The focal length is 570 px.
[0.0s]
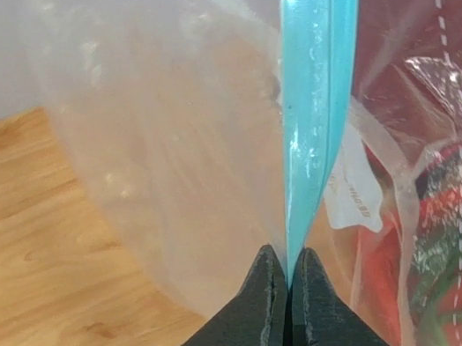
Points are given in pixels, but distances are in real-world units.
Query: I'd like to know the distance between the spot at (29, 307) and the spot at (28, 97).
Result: ~20.9 centimeters
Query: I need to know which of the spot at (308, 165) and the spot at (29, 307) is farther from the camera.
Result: the spot at (29, 307)
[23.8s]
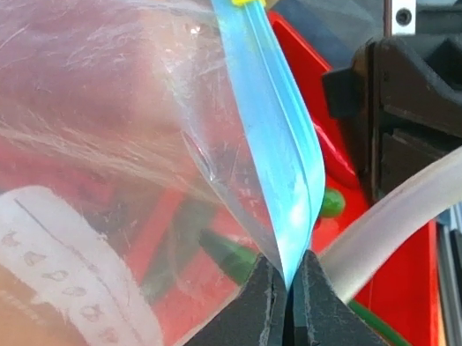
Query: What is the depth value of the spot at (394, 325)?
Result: ~56.1 centimeters
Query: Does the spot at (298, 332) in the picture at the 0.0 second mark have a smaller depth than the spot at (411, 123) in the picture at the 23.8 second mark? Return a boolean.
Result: true
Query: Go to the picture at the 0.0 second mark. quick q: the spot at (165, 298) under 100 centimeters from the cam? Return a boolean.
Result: true
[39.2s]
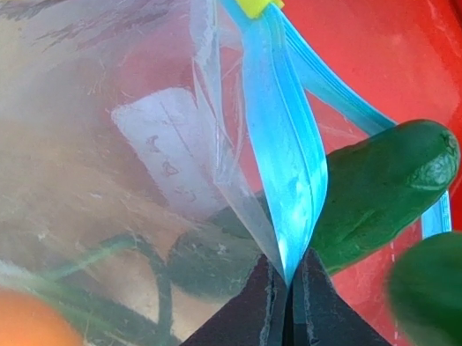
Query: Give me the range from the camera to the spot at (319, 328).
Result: ~9.0 centimeters
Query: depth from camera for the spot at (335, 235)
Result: ~17.7 centimeters
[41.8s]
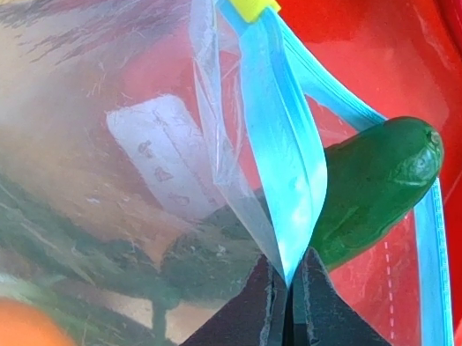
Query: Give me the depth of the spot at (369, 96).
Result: ~48.7 centimeters
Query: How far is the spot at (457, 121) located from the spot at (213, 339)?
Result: ~53.3 centimeters
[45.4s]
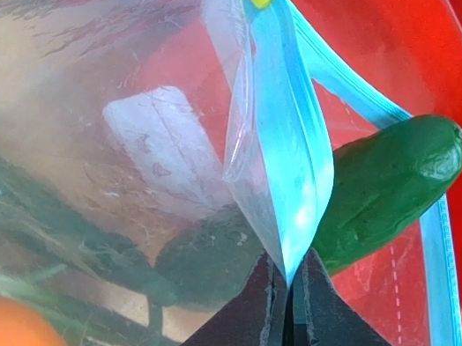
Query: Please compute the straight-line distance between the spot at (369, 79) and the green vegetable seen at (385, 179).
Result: ~30.8 centimeters
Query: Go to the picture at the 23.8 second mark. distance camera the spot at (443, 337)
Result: ~67.3 centimeters
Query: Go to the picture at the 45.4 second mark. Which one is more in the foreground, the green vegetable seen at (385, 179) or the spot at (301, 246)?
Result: the spot at (301, 246)
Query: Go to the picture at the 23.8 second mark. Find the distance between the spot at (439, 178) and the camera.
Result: ~12.8 centimeters
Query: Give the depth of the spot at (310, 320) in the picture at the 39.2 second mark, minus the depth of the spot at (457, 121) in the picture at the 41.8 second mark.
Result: -46.6 centimeters
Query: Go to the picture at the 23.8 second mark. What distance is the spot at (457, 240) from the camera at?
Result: ~82.2 centimeters
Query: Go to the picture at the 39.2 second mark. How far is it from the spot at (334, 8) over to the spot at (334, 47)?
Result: ~3.4 centimeters
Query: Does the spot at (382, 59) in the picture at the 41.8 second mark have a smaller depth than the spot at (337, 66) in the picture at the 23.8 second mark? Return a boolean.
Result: true
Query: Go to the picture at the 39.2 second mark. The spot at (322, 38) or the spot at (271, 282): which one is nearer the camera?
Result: the spot at (271, 282)
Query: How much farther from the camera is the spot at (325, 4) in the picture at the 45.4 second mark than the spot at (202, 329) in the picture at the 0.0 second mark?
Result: 38.0 centimeters
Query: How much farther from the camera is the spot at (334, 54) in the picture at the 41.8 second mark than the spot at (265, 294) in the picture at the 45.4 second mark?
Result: 36.3 centimeters
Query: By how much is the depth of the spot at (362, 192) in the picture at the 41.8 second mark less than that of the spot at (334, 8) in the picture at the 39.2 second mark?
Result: 27.2 centimeters
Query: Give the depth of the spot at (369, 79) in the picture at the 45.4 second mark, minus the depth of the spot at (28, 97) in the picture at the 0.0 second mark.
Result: -10.3 centimeters
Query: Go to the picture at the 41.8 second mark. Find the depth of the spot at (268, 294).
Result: ~10.6 centimeters
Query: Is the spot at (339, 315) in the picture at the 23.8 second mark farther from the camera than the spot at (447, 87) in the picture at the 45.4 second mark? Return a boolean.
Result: false
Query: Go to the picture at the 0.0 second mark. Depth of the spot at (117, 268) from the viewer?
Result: ~55.0 centimeters
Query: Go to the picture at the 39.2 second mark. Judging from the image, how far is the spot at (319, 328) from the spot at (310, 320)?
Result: ~0.4 centimeters
